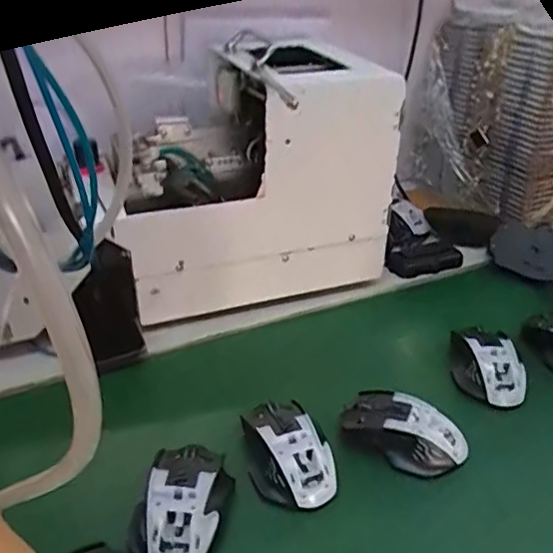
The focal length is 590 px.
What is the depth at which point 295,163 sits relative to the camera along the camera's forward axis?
660 mm

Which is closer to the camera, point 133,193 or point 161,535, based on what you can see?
point 161,535

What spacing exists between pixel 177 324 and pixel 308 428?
0.762ft

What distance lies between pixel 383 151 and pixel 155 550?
0.487 metres

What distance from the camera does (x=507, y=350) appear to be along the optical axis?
0.643 meters

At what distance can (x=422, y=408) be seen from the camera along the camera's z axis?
569 mm

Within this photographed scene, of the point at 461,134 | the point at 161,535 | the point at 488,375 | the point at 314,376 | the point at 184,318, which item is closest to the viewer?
the point at 161,535

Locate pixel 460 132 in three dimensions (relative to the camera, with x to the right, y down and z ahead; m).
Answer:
(0.304, -0.238, 0.973)

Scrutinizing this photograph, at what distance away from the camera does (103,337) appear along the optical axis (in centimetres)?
97.0

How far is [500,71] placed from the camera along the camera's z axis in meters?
0.876

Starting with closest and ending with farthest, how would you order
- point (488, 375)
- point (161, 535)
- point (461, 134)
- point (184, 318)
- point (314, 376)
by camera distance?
point (161, 535) → point (488, 375) → point (184, 318) → point (314, 376) → point (461, 134)

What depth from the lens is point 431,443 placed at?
540 millimetres

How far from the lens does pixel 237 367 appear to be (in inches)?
29.03

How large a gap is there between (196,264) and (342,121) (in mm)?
230

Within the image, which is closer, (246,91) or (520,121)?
(246,91)

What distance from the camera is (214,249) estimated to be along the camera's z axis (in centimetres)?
67.5

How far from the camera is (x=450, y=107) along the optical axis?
39.54 inches

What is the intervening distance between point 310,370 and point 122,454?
300 mm

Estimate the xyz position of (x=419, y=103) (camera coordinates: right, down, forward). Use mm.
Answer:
(245, -297, 1012)

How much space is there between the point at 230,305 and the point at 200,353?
2.71 inches

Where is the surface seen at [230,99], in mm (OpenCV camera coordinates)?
(-61, -234, 778)

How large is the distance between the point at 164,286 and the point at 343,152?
257mm

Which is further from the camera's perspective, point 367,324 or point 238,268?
point 367,324
